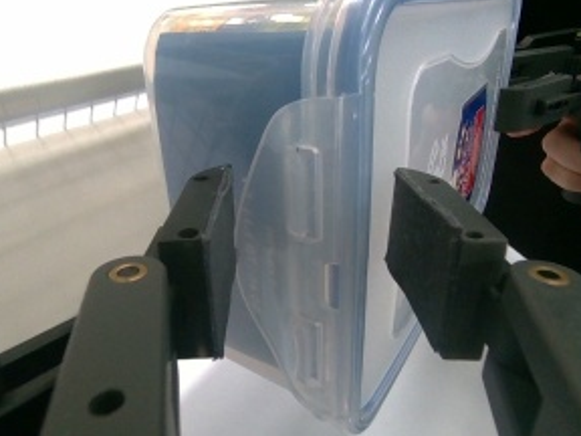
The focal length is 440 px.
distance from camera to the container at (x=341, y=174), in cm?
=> It's roughly 11.7cm from the lens.
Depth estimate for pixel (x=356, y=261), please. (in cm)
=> 13.0cm.
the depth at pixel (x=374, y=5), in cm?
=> 10.3cm from the camera.
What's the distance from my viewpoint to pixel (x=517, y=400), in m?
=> Its depth is about 0.073m.
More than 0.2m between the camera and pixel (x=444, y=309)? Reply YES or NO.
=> NO
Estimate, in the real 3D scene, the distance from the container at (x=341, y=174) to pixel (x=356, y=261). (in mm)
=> My estimate is 28mm.
